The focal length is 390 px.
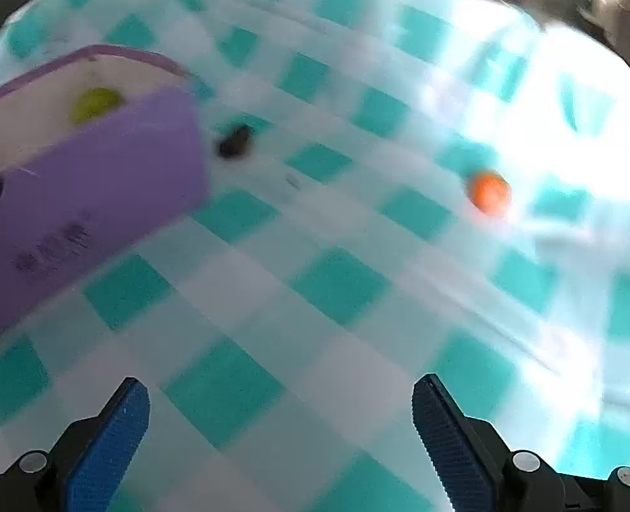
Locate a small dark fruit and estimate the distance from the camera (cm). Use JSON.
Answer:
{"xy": [235, 142], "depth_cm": 37.2}

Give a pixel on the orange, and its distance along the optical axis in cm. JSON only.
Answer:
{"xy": [489, 191], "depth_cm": 33.1}

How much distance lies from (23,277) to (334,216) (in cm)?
25.2

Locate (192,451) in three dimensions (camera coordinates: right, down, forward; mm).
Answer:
(-68, 110, 193)

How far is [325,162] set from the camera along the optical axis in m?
0.385

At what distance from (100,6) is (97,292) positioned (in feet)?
1.250

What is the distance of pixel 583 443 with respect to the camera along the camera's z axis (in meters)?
0.195

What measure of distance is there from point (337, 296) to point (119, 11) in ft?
1.472

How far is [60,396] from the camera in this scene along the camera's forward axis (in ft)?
0.673

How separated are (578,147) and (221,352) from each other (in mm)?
381

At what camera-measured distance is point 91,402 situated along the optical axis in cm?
20.6

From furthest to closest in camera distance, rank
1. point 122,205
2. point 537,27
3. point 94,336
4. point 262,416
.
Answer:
point 537,27 > point 122,205 > point 94,336 > point 262,416

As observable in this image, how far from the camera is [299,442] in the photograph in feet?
0.662

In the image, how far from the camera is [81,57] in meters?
0.361

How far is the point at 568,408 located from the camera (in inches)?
8.44

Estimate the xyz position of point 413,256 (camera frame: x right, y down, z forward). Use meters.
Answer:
(0.078, 0.000, 0.303)

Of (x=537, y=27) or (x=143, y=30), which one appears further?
(x=143, y=30)

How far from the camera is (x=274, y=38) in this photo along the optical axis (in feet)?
1.507

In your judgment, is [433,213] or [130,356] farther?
[433,213]

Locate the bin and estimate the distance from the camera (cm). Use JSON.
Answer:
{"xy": [59, 234], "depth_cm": 23.3}
